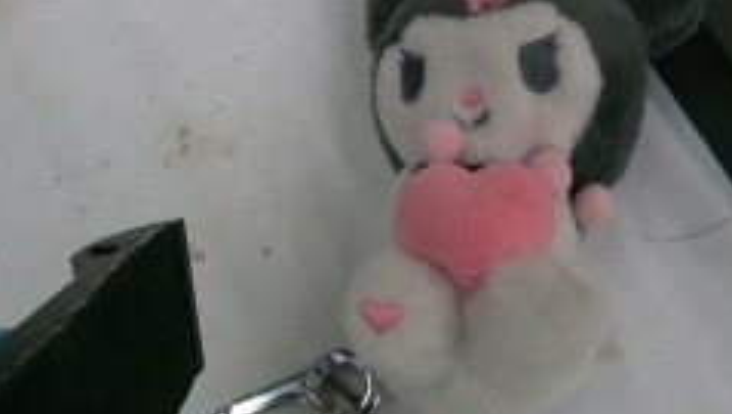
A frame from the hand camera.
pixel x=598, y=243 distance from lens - 17.2 centimetres
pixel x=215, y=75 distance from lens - 19.4 centimetres
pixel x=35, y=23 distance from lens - 20.3 centimetres
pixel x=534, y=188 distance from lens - 11.9 centimetres
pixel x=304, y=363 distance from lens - 16.6 centimetres
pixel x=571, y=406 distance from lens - 15.9 centimetres
